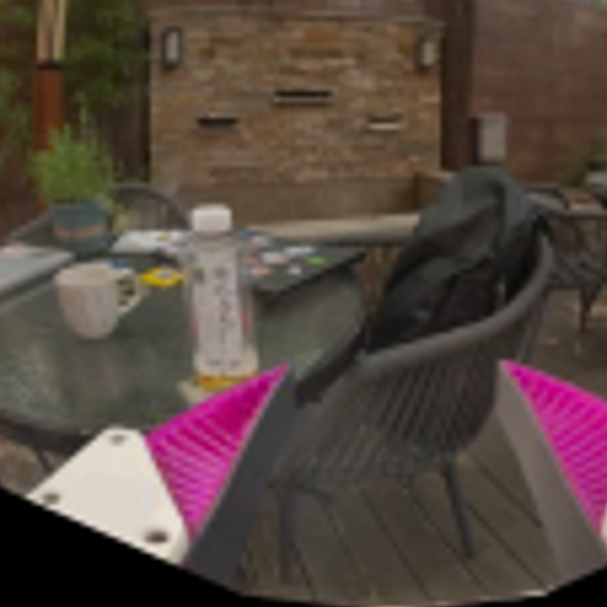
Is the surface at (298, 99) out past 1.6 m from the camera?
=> Yes
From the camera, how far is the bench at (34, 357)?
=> About 0.55 m
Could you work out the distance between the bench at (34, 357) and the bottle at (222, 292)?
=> About 0.30 m
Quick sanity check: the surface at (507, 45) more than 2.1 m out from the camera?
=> Yes
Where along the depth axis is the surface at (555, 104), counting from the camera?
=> About 3.93 m
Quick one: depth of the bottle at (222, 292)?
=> About 0.50 m
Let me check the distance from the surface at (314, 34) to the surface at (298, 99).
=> About 0.57 m
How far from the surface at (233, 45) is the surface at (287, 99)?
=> About 0.65 m
